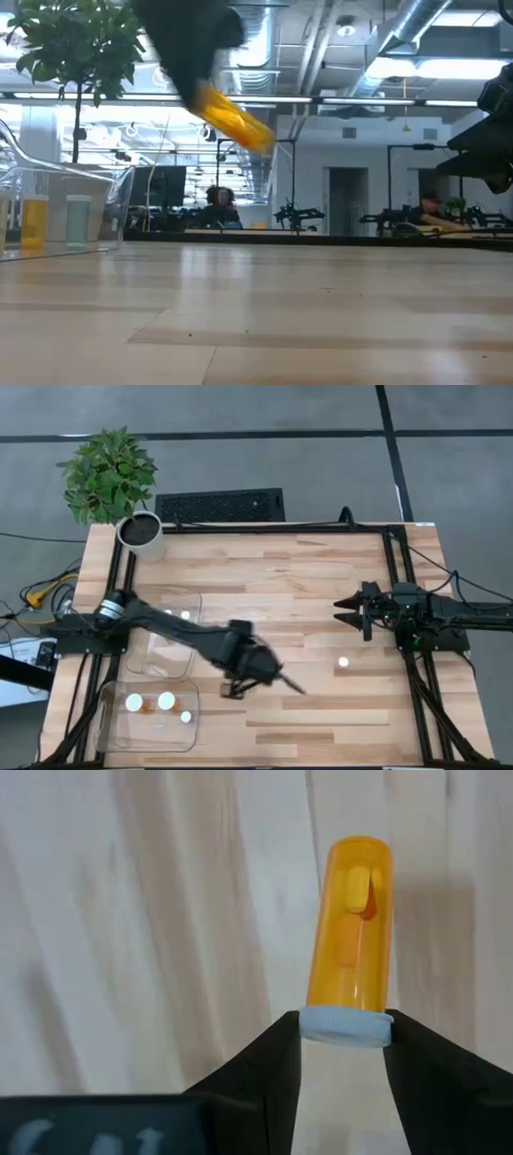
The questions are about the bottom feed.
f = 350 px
Q: Tell me the distance between the white cap near (345, 1027) and the medicine bottle near (351, 925). In cm, please.
A: 2.9
Q: How much length does the white cap near (345, 1027) have, in cm?
A: 2.5
Q: Estimate how far from the lens the white cap near (345, 1027) is. In cm, please.
A: 8.8
